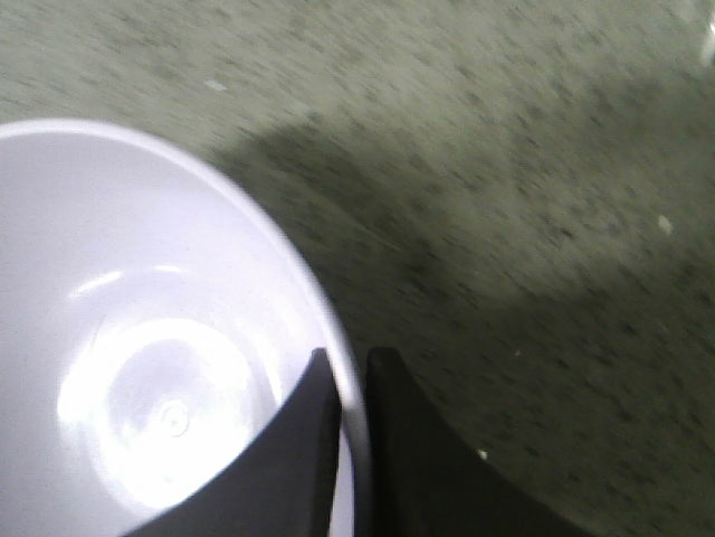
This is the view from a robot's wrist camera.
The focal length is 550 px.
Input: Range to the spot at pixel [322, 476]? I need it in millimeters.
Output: 71mm
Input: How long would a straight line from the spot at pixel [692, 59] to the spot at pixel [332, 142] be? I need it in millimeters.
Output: 99mm
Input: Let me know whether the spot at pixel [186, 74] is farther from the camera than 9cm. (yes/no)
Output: Yes
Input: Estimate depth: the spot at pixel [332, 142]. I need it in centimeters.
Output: 17cm
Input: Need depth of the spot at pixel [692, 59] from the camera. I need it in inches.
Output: 6in
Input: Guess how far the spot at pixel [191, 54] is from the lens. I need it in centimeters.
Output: 18cm
